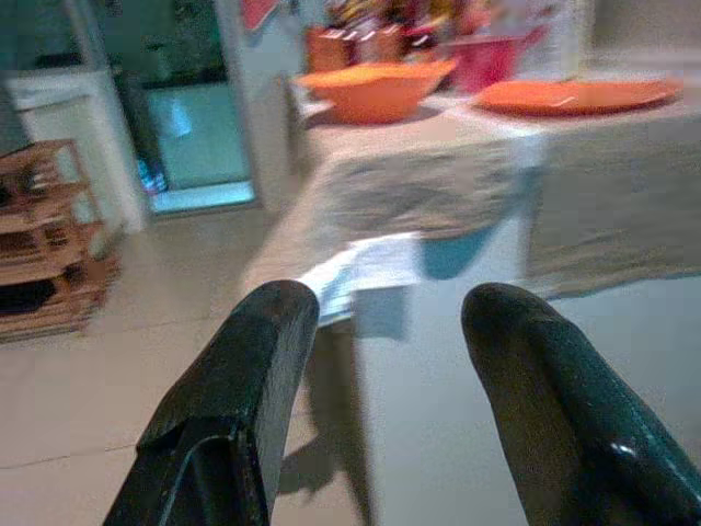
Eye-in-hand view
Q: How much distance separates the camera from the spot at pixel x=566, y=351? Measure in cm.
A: 7.0cm
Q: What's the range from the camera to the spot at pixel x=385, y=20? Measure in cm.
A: 76.4cm
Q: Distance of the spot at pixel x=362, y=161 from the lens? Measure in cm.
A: 40.7cm
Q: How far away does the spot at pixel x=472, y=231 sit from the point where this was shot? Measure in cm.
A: 44.6cm
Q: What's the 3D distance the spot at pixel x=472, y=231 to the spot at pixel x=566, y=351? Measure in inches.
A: 15.3in
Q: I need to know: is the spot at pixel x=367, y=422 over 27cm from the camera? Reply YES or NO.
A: YES
